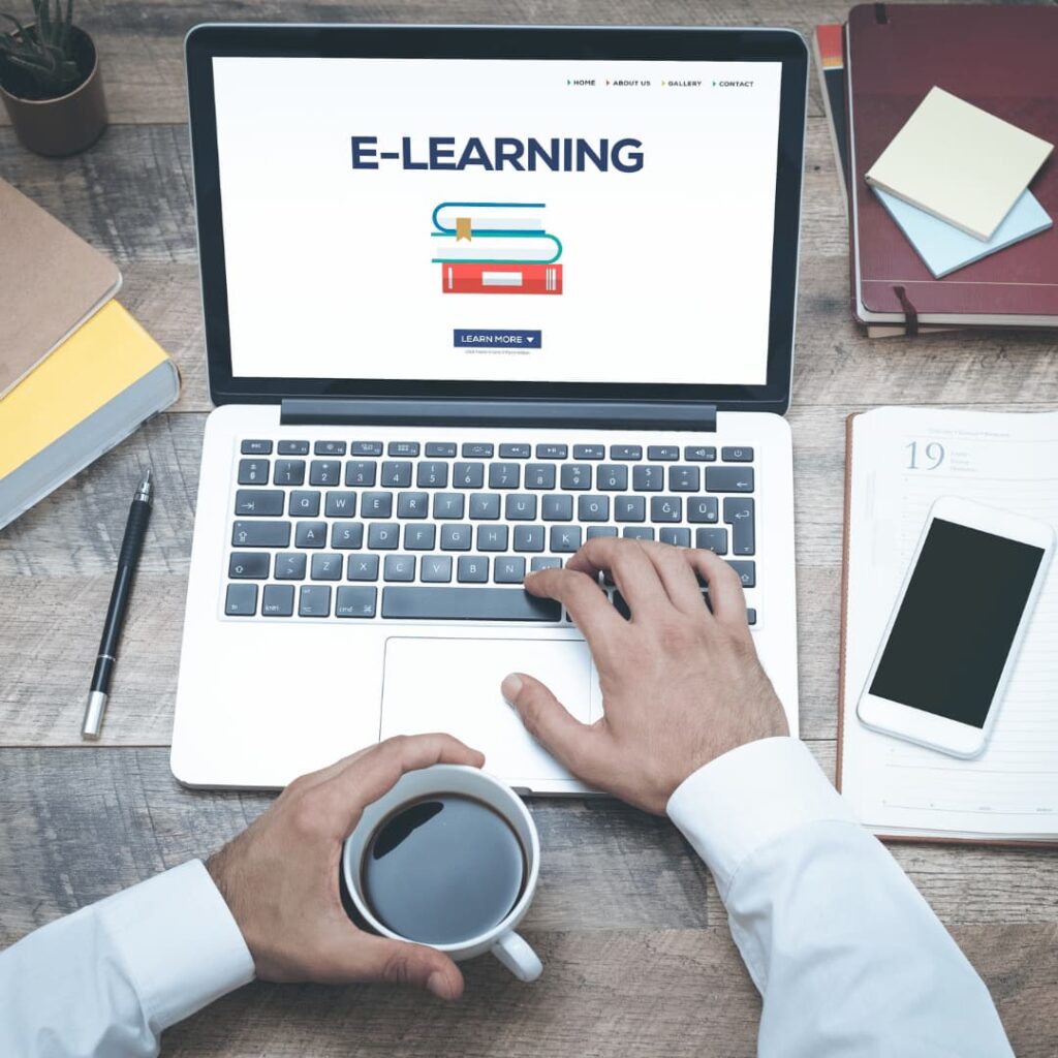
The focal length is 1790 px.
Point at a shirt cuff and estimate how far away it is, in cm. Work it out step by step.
Pixel: (751, 803)
Opposite edges: (681, 831), (821, 774)
Size in the image = √((821 − 681)² + (831 − 774)²) = 151 px
True size ≈ 7.2 cm
Depth = focal length × true size ÷ size in the image = 1790 × 7.2 ÷ 151 = 85.4 cm
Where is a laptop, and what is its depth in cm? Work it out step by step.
Pixel: (473, 368)
Opposite edges: (277, 786), (626, 30)
Size in the image = √((626 − 277)² + (786 − 30)²) = 833 px
True size ≈ 43.3 cm
Depth = focal length × true size ÷ size in the image = 1790 × 43.3 ÷ 833 = 93.0 cm
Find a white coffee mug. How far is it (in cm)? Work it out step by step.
Pixel: (496, 802)
Opposite edges: (397, 781), (540, 971)
Size in the image = √((540 − 397)² + (971 − 781)²) = 238 px
True size ≈ 11.1 cm
Depth = focal length × true size ÷ size in the image = 1790 × 11.1 ÷ 238 = 83.5 cm
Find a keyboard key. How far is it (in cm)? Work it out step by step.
Pixel: (469, 605)
Opposite edges: (382, 601), (560, 608)
Size in the image = √((560 − 382)² + (608 − 601)²) = 178 px
True size ≈ 9.1 cm
Depth = focal length × true size ÷ size in the image = 1790 × 9.1 ÷ 178 = 91.5 cm
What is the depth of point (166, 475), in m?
0.971
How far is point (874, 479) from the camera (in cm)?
95.3
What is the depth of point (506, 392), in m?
0.953
